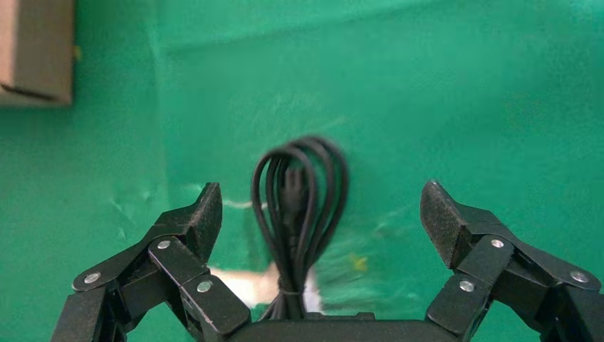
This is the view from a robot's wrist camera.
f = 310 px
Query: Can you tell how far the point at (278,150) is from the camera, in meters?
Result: 0.244 meters
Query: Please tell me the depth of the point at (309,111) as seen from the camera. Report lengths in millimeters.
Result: 249 millimeters
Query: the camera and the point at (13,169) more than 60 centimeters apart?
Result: nope
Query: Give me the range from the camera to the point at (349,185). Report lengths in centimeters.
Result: 24.3 centimeters
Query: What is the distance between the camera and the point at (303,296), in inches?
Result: 9.6 inches
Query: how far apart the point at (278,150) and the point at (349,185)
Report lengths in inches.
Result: 2.4 inches
